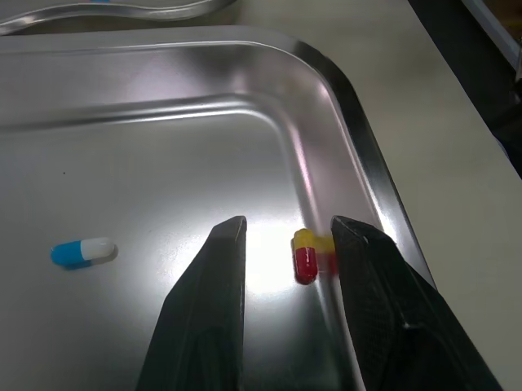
* **the red-yellow capsule at x=305, y=258 longest visible dimension (cm):** 2.0
* **more remote of the blue-white capsule at x=68, y=254 and the tray at x=143, y=138:** tray
* **the blue-white capsule at x=68, y=254–the red-yellow capsule at x=305, y=258 distance (cm):** 8.1
* **lens-to-red-yellow capsule at x=305, y=258 distance (cm):** 11.4
